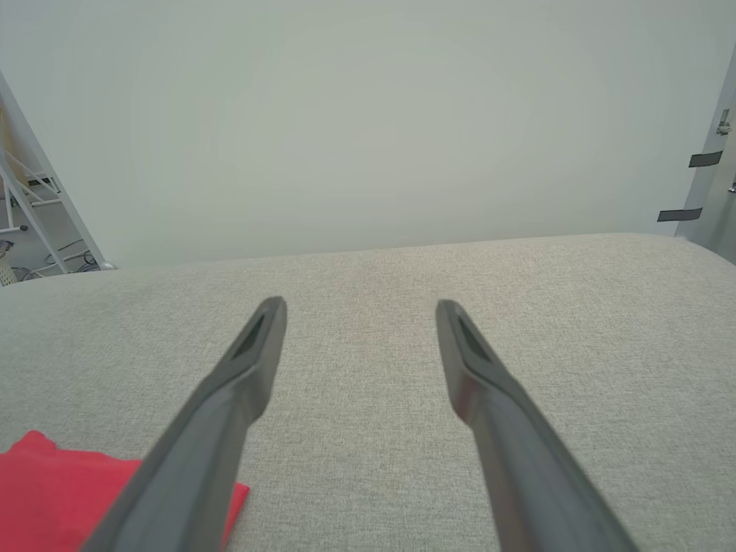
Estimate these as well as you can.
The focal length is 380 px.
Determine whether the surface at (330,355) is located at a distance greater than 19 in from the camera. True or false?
false
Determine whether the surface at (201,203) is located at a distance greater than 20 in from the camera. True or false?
true
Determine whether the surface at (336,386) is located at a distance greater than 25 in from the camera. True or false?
false
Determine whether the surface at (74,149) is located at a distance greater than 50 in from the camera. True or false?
false
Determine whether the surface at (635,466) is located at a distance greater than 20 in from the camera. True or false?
false
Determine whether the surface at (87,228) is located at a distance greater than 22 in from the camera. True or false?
true
